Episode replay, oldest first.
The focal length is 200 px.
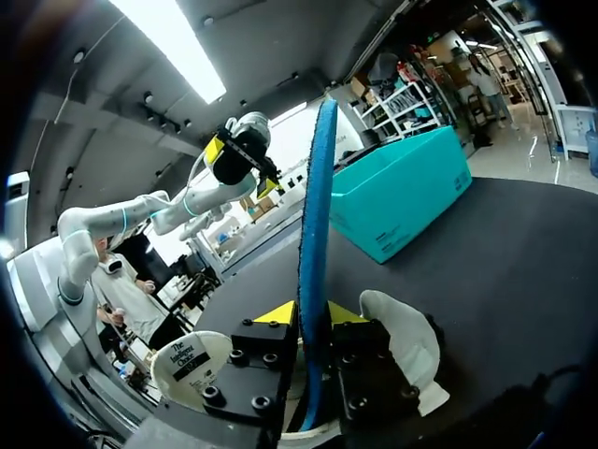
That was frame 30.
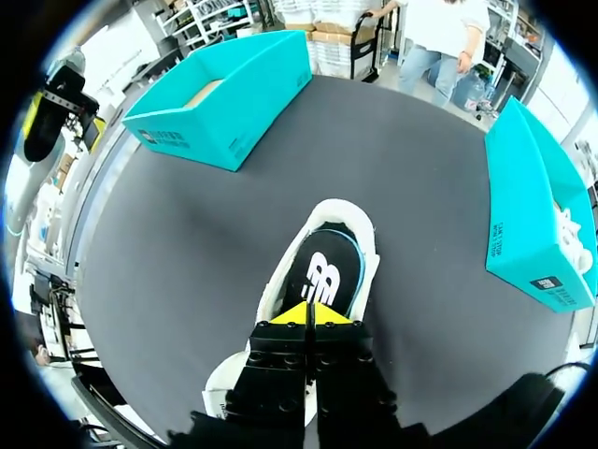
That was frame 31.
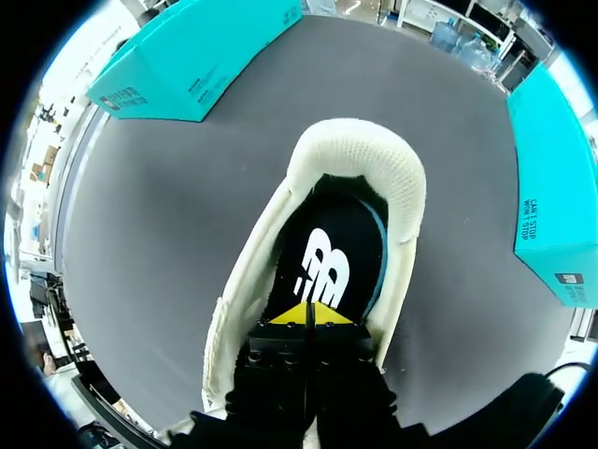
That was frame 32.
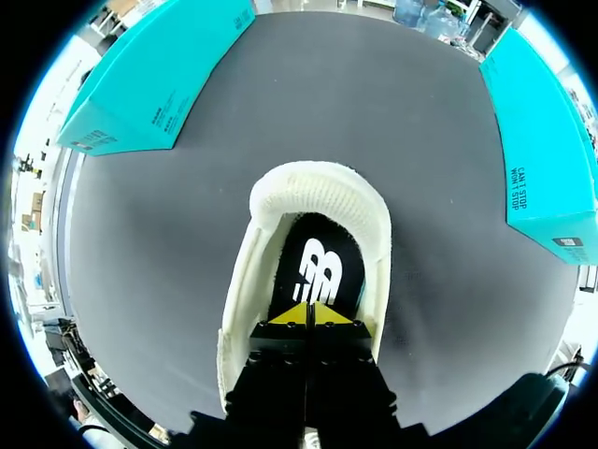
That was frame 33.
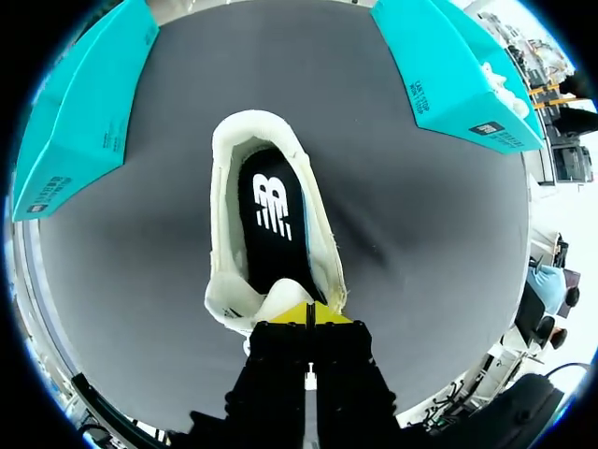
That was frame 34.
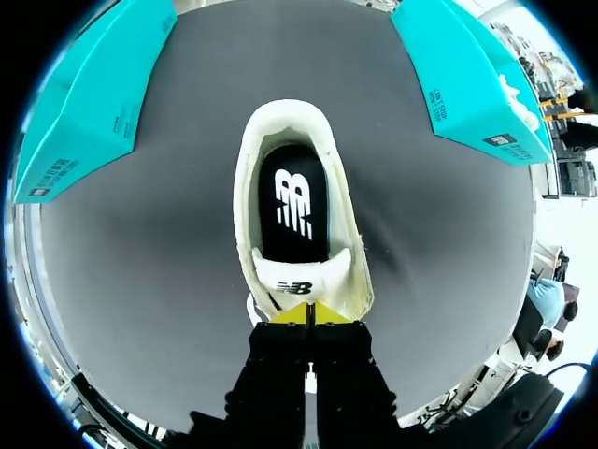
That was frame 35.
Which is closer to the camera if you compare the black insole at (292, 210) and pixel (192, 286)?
The black insole at (292, 210).

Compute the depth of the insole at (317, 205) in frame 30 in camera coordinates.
8 cm.

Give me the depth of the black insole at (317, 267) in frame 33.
12 cm.

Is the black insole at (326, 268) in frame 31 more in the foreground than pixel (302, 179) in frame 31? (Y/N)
Y.

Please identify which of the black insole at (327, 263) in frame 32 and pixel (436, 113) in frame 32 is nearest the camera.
The black insole at (327, 263) in frame 32.

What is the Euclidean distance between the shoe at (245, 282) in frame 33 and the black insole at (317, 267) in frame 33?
5 cm.

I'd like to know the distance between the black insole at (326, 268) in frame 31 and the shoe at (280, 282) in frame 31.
4 cm.

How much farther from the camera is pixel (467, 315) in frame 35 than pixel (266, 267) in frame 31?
4 cm.

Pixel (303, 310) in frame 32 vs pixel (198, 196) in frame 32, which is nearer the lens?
Pixel (303, 310) in frame 32.

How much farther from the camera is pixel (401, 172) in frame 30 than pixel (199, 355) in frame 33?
12 cm.

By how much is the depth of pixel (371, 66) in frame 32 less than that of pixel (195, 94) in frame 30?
225 cm.

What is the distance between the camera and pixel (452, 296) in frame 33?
15 cm.

